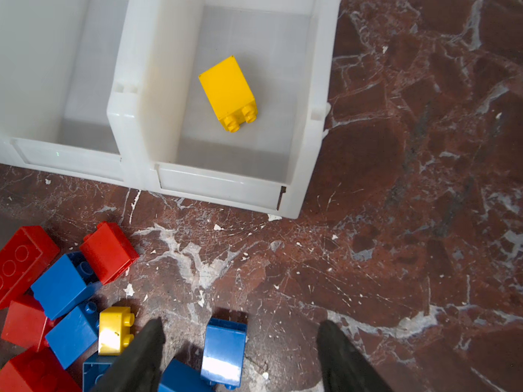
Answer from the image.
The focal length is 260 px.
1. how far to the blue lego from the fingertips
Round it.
12 cm.
